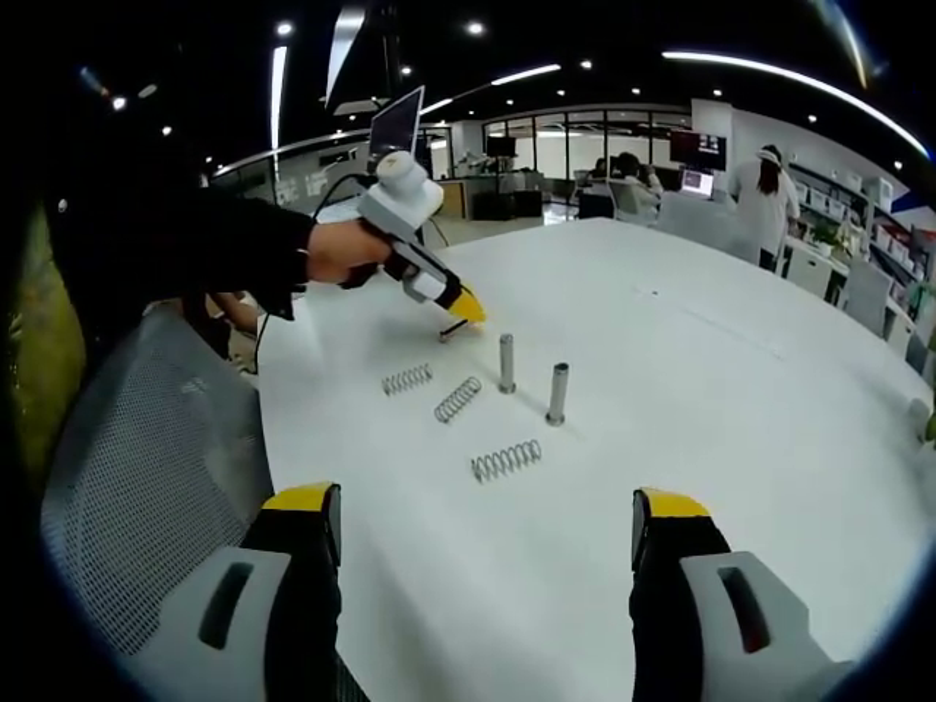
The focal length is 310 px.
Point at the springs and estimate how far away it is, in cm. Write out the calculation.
Location: (506, 461)
Opposite edges: (473, 472), (540, 450)
Size in the image = √((540 − 473)² + (472 − 450)²) = 71 px
Real size ≈ 5.5 cm
Depth = focal length × real size ÷ size in the image = 310 × 5.5 ÷ 71 = 24.0 cm
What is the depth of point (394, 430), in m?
0.265
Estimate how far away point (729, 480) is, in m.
0.180
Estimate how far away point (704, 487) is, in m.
0.182
